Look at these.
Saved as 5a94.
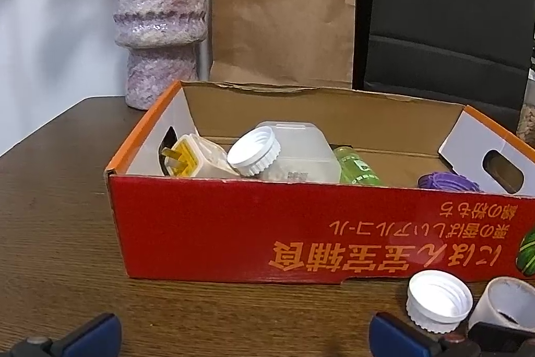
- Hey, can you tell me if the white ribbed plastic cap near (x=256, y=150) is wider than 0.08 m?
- No
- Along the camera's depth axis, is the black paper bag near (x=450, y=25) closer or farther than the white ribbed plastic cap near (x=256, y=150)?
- Farther
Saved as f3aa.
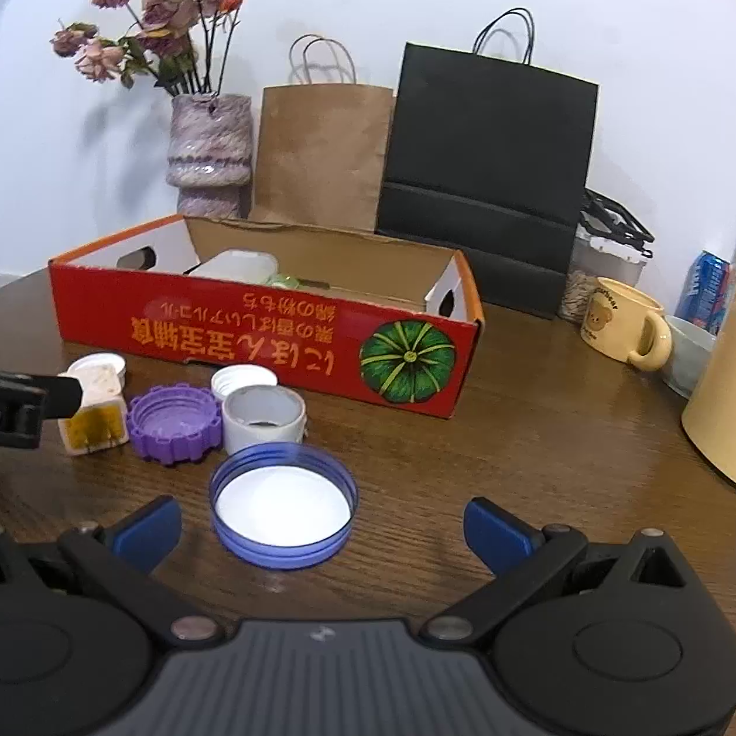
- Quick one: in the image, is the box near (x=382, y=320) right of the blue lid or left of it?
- Right
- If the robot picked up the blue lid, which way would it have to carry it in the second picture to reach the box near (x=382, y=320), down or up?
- Up
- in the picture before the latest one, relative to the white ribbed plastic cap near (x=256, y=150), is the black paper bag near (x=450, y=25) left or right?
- Right
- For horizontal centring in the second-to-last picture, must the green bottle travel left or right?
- Left
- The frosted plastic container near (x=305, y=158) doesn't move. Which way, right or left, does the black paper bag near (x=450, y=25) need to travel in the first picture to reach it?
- Left
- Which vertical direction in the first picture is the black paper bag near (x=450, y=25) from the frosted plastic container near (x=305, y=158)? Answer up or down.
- Up
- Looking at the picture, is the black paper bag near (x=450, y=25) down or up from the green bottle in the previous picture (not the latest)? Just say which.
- Up
